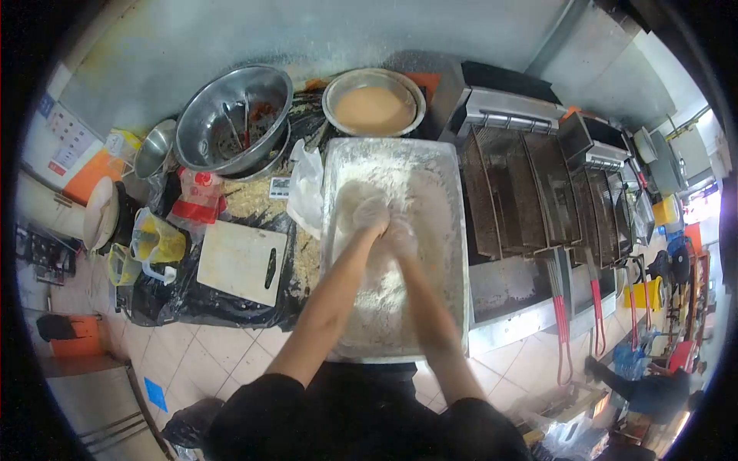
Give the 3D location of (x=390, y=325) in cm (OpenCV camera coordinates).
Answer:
(3.4, 24.1, 57.2)

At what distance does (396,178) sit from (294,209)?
292mm

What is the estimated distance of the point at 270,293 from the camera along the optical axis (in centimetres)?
60.3

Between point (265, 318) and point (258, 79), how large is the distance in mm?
722

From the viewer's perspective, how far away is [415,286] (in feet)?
1.517

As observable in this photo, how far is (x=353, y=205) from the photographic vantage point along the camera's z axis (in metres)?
0.663

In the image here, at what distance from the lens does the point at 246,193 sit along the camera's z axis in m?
0.648

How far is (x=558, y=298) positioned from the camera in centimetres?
35.8

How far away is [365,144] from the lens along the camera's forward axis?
1.878ft

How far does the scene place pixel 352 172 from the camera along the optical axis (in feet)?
2.169

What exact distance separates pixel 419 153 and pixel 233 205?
583 millimetres

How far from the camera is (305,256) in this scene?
2.067 ft

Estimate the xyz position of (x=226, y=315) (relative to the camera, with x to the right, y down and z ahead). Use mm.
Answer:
(-460, 256, 578)

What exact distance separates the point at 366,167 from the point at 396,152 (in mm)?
102

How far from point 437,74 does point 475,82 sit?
356mm

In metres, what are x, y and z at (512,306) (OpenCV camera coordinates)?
(0.434, 0.242, 0.647)

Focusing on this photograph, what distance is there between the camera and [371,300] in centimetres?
58.4

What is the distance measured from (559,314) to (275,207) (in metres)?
0.777
